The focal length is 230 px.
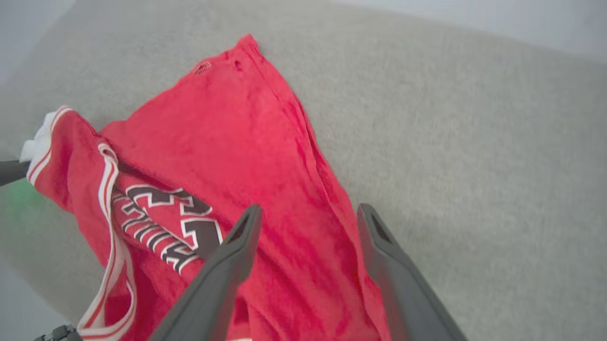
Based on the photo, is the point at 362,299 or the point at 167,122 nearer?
the point at 362,299

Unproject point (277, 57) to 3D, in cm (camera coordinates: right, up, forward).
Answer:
(-3.1, 13.5, 28.1)

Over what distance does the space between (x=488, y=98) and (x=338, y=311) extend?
0.24 metres

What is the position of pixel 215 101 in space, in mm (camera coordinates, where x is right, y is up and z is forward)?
(-95, 74, 256)

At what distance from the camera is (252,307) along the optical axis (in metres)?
0.17

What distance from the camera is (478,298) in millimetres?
171

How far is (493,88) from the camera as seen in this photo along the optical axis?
23.6 cm

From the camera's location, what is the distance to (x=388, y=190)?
205 millimetres

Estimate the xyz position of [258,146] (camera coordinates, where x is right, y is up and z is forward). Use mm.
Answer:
(-45, 23, 234)

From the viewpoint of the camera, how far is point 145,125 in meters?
0.26

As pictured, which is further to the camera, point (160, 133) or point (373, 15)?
point (373, 15)

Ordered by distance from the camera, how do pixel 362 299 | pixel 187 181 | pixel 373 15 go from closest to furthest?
pixel 362 299
pixel 187 181
pixel 373 15

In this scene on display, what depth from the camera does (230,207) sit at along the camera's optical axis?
0.671 feet

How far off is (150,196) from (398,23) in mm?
337

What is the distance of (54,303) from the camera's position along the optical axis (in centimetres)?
23.7

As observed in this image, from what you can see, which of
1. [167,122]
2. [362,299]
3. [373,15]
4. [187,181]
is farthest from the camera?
[373,15]

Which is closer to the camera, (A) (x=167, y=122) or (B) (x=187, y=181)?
(B) (x=187, y=181)

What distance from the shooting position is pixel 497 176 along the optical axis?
7.85 inches

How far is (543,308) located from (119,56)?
1.772 feet

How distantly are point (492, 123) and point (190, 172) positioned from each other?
11.34 inches

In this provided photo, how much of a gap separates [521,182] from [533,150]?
37 millimetres

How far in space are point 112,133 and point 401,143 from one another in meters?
0.30

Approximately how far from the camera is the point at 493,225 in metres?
0.19
